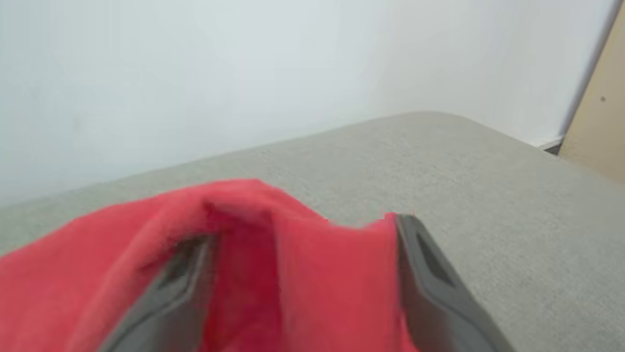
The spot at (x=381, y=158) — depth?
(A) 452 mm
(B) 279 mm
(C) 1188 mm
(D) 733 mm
(A) 452 mm
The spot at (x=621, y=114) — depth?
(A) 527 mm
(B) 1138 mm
(B) 1138 mm
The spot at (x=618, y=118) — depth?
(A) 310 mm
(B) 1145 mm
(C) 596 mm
(B) 1145 mm
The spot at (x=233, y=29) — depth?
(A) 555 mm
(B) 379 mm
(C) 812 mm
(A) 555 mm
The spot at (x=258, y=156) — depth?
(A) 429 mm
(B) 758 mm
(A) 429 mm
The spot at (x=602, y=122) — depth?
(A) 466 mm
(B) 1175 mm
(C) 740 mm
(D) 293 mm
(B) 1175 mm
